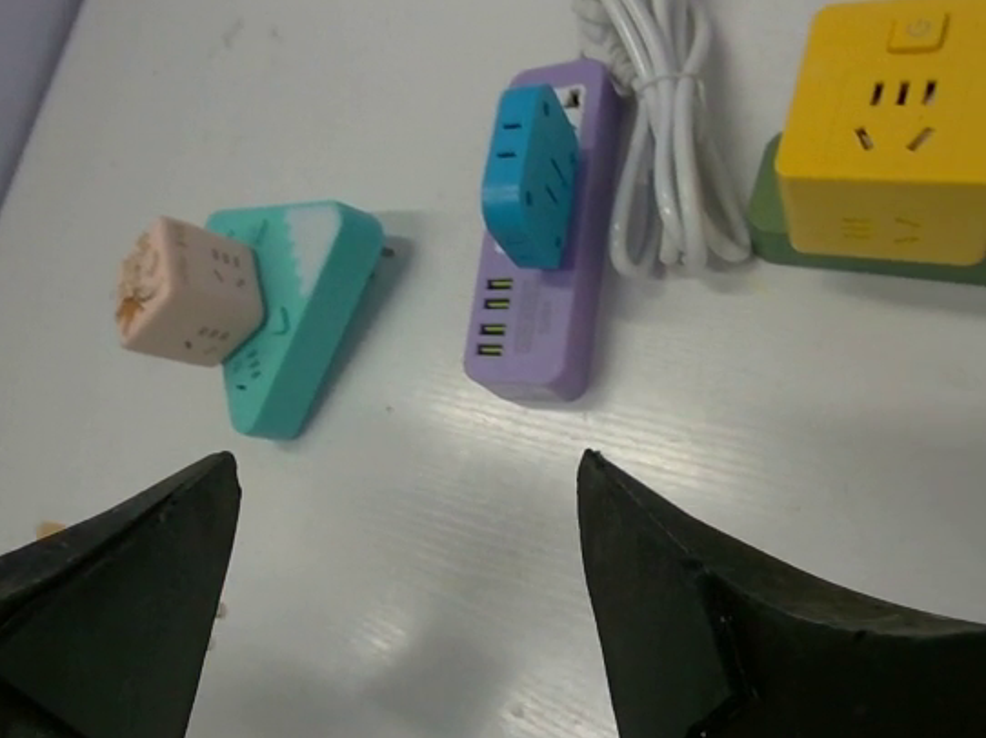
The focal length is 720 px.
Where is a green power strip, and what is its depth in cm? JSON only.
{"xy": [764, 215], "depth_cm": 27.2}
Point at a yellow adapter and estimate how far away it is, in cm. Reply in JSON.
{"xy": [885, 166], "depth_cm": 19.9}
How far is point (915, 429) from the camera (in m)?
0.254
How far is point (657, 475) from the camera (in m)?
0.297
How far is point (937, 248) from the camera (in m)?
0.224
